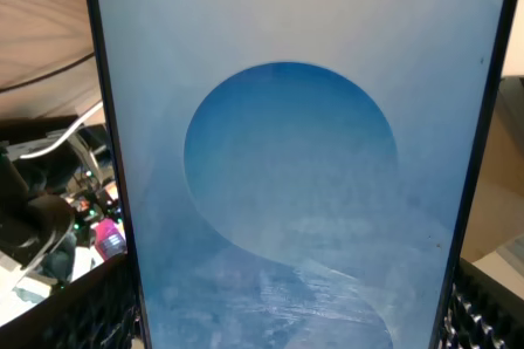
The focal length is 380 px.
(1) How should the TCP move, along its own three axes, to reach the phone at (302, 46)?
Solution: 3 millimetres right, 58 millimetres up and 3 millimetres back, relative to the hand.
